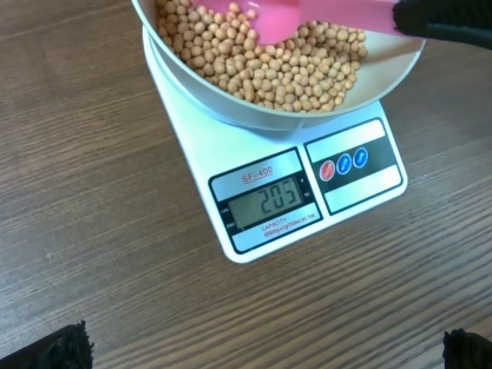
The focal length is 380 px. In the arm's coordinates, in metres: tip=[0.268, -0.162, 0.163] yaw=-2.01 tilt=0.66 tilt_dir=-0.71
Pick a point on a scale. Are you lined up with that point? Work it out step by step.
Scale: pixel (304, 202)
Going straight down, the gripper lands at: (223, 306)
Offset right in the image ≈ 0.053 m
Offset up in the image ≈ 0.073 m
Image right, in the arm's axes = (cos(yaw), sin(yaw)) = (cos(-2.01), sin(-2.01)) = (-0.425, -0.905)
Image up, in the arm's axes = (-sin(yaw), cos(yaw)) = (0.905, -0.425)
Move = offset right * image right + offset up * image up = 0.053 * (-0.425, -0.905) + 0.073 * (0.905, -0.425) = (0.044, -0.079) m
Goal = tip + move = (0.268, -0.162) + (0.044, -0.079) = (0.312, -0.241) m
Length of the move = sqrt(0.044^2 + (-0.079)^2) = 0.090 m
Lined up (within 0.02 m)? 0.090 >= 0.02, so no
